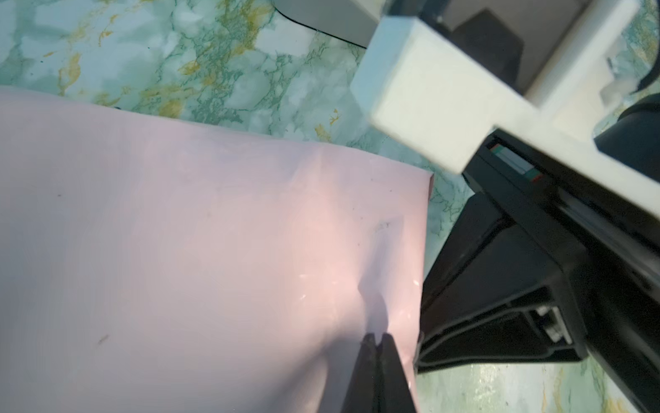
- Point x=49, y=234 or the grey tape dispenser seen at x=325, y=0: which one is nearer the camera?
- Point x=49, y=234.
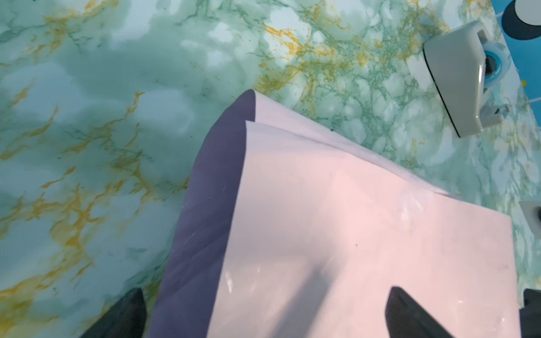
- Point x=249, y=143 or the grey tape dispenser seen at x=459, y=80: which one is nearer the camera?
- Point x=249, y=143.
